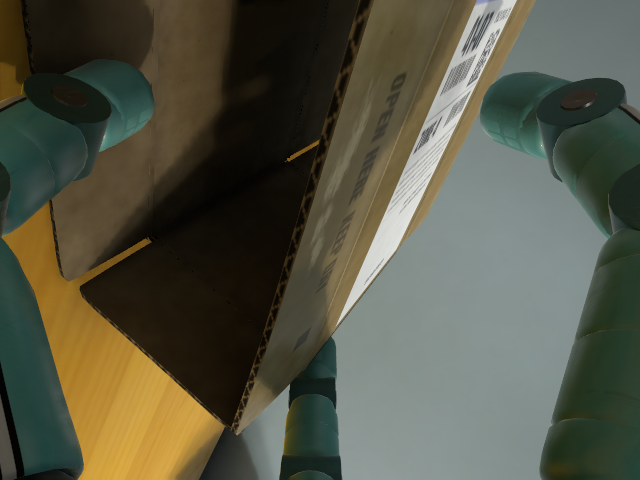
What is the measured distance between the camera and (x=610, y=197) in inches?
2.92

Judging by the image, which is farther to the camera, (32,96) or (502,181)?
(502,181)

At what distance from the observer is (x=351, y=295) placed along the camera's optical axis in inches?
6.84

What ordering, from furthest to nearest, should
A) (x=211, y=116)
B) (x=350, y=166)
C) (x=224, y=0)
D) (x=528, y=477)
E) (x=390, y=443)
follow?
(x=390, y=443), (x=528, y=477), (x=211, y=116), (x=224, y=0), (x=350, y=166)

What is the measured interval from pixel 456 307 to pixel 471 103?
224 mm

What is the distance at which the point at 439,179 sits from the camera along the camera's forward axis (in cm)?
23.1

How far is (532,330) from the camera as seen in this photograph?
0.362m

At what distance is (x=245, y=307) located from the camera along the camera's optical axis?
0.175 m

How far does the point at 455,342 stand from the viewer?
1.257 feet

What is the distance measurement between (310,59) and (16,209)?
0.168 m

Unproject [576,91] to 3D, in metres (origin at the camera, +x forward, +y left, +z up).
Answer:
(0.098, -0.056, 0.032)

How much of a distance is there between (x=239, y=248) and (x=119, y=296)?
5.3 cm

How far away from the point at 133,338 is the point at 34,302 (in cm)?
8.9

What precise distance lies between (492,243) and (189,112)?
0.282 metres

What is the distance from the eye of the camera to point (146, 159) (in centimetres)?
15.3

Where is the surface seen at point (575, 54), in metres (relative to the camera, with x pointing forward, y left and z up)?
(0.334, -0.188, 0.137)

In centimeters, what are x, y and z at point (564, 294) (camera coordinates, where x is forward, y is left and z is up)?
(35.1, -19.0, -4.2)

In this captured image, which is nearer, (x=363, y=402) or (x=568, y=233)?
(x=568, y=233)

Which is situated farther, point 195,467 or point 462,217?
point 195,467

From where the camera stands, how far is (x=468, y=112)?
0.200 meters

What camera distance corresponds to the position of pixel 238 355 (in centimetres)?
16.0

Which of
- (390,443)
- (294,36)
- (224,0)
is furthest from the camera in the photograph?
(390,443)

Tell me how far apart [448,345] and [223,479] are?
284 millimetres
